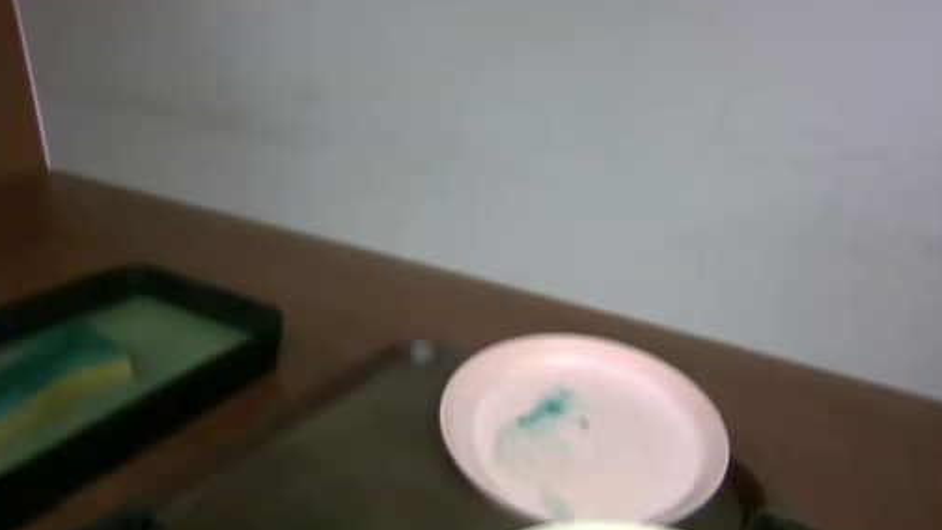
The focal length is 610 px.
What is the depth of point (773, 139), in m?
0.534
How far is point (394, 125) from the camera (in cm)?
68.8
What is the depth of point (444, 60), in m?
0.638
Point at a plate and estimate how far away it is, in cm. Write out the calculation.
Location: (586, 437)
Edges: (442, 425), (724, 430)
Apparent span = sqrt((724 - 442)**2 + (430 - 425)**2) = 282 px
True span ~ 19.0 cm
Distance = focal length * true span / apparent span = 610 * 19.0 / 282 = 41.1 cm
